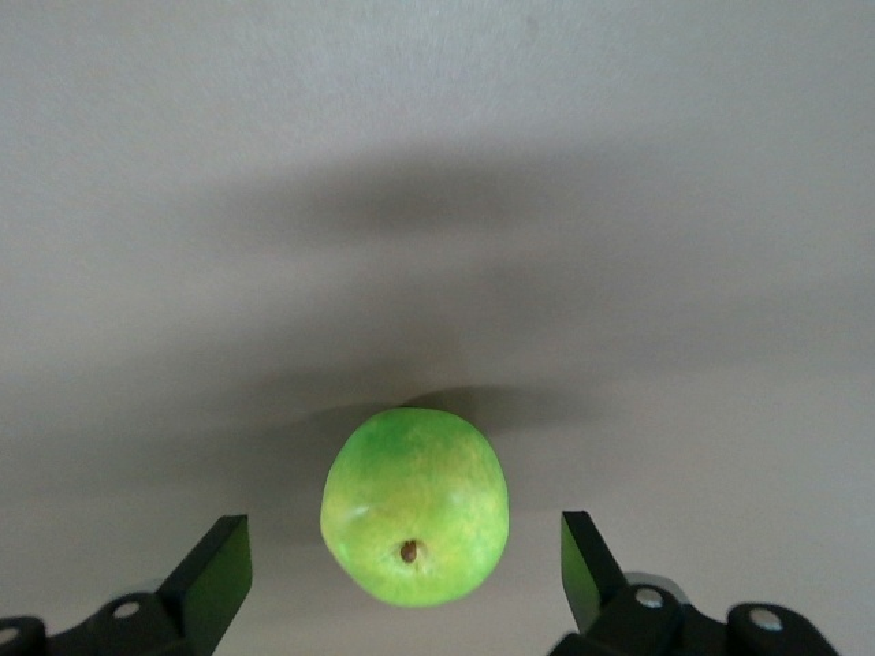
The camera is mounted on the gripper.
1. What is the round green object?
It looks like a green apple, possibly an artificial one.
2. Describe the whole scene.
A single green, apple-like fruit with a small brown spot rests on a plain greyish-white surface. Two black gripper fingers reach in from the bottom corners, one on each side of it. Soft shadows spread across the surface behind the fruit.
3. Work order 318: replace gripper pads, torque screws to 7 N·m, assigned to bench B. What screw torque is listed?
7 N·m
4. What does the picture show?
A green fruit sits on a plain pale surface between the two black jaws of a gripper.
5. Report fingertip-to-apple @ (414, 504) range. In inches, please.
1.8 inches
